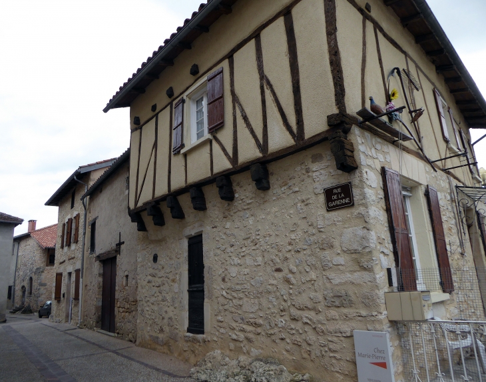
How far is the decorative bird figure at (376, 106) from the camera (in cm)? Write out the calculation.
Edges: (369, 97), (383, 113)
Physical span ≈ 24.4 cm
Apparent span = √((383 − 369)² + (113 − 97)²) = 21 px
Focal length ≈ 360 px
Depth = focal length × physical span / apparent span = 360 × 24.4 / 21 = 418.3 cm
